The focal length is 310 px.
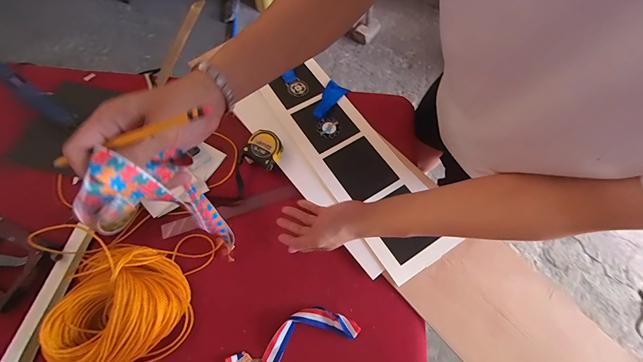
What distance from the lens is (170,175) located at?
0.904 ft

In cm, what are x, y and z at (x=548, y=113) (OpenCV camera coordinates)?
(18.7, -5.6, 25.4)

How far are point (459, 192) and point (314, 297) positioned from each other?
28.8cm

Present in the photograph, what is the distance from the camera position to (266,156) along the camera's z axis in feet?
1.909

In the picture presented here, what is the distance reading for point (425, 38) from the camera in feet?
6.038

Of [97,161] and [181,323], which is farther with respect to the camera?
[181,323]

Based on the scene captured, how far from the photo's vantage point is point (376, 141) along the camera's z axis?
0.633m

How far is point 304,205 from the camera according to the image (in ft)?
1.772

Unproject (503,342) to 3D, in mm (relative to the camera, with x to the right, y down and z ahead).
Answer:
(288, 256, 487)

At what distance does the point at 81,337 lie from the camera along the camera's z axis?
1.509 feet

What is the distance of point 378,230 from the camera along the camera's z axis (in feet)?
1.379

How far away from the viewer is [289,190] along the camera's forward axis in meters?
0.591

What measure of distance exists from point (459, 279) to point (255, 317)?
0.344 m

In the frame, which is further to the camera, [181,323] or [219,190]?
[219,190]

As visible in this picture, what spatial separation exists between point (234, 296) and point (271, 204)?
171 millimetres

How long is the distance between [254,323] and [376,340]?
0.637ft

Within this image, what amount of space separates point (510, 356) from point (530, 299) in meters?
0.100

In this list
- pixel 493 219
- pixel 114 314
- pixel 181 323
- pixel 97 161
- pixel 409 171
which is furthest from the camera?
pixel 409 171

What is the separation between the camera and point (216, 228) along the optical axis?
16.89 inches

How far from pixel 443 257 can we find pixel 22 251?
2.383ft

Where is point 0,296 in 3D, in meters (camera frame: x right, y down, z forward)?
(-0.515, 0.186, 0.495)

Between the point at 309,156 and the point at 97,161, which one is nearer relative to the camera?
the point at 97,161

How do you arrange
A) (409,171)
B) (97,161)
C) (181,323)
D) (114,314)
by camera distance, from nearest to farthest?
(97,161) < (114,314) < (181,323) < (409,171)
